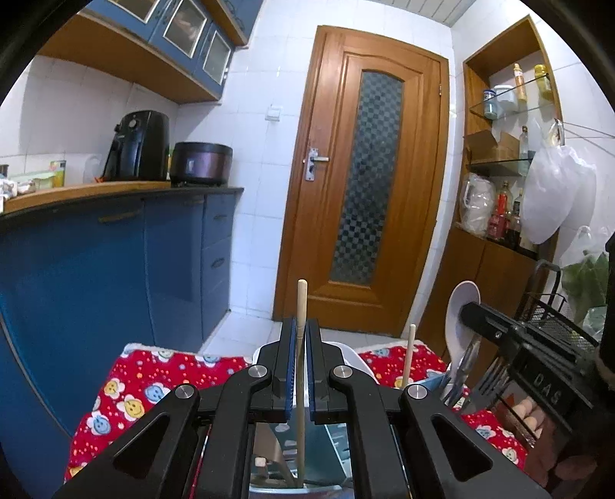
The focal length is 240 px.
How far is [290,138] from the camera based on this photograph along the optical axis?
118.4 cm

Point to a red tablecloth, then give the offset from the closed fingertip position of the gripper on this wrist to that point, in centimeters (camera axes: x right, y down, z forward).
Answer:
[162, 378], offset (-20.0, 13.0, 13.5)

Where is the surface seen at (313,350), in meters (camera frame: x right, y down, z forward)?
(0.005, 0.037, 0.094)

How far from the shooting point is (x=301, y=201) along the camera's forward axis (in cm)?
126.1

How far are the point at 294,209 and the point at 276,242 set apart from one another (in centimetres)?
21.8

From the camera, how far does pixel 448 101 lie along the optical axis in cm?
100.2

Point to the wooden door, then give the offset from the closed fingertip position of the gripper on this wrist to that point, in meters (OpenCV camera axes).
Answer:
[369, 184], offset (0.369, -0.464, 1.090)

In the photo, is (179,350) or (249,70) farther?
(249,70)

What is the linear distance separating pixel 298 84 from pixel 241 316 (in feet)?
4.853

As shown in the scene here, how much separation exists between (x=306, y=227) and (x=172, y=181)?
76.0 cm

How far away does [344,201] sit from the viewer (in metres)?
1.255

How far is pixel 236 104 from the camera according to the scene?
1129 millimetres

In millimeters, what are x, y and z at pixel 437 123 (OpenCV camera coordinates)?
(801, -829, 1063)

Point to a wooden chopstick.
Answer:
[302,303]

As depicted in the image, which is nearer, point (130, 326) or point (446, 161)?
point (130, 326)

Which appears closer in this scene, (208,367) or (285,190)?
(208,367)

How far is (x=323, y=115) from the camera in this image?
1.110 m

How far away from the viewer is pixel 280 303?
1.450m

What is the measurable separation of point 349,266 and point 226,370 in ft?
3.711

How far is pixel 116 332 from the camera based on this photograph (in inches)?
18.41
